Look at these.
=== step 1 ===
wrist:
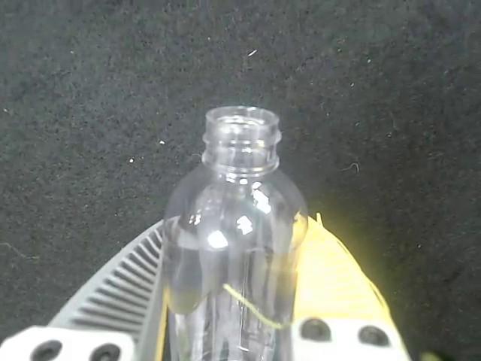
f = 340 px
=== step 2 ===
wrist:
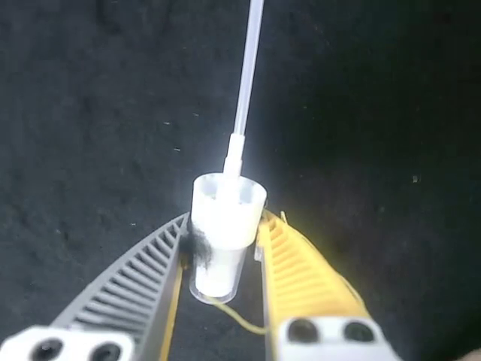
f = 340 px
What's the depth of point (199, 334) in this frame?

7.7 in

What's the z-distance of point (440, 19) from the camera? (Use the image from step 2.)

5.4 in

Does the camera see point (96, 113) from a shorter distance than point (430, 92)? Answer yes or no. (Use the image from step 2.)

no

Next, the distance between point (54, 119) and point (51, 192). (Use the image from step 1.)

1.3 in

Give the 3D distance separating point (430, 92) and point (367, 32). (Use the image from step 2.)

1.4 in

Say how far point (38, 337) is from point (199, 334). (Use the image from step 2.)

5.4 in

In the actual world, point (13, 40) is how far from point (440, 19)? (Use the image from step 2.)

7.9 in

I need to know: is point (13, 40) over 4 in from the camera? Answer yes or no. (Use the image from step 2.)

yes

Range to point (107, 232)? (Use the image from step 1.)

6.0 in

